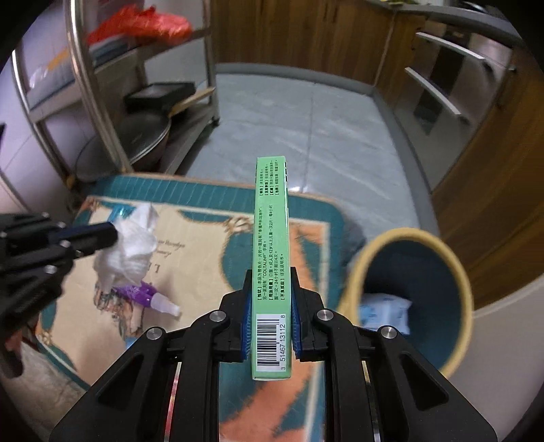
Is the green medicine box at (x=271, y=238)'s width under 3 cm? True or false?
true
please estimate depth for the pale blue packet at (x=384, y=311)
Tell me briefly.
Maybe 37.0 cm.
Give me the depth of the small purple bottle at (x=150, y=295). Answer in a sentence.
The depth is 22.4 cm.
Estimate depth: the green medicine box at (x=271, y=238). Tell me briefly.
About 10.6 cm.
distance the pale blue packet at (x=384, y=311) and the small purple bottle at (x=150, y=295)
Tell me briefly.
Close to 43.0 cm.
